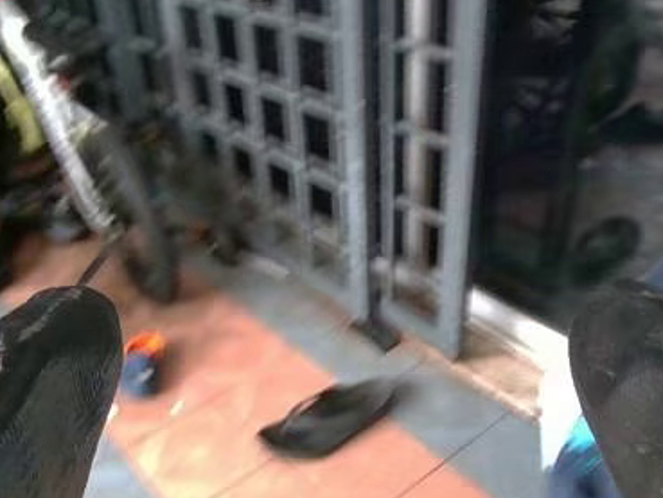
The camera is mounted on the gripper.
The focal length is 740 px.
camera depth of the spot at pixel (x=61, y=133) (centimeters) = 137.4
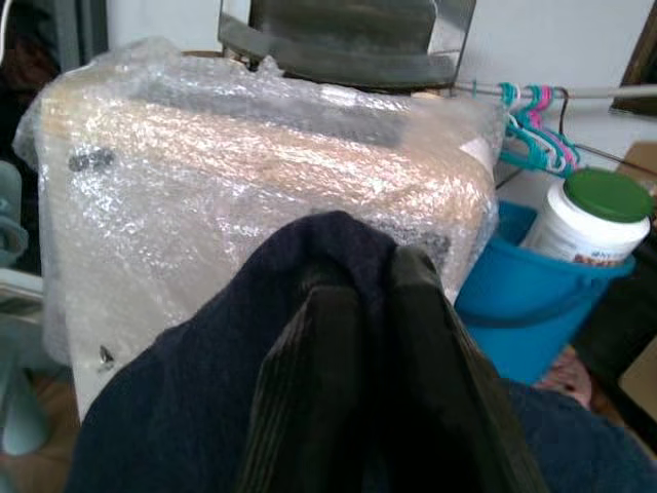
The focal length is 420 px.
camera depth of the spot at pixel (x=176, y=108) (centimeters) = 39.5
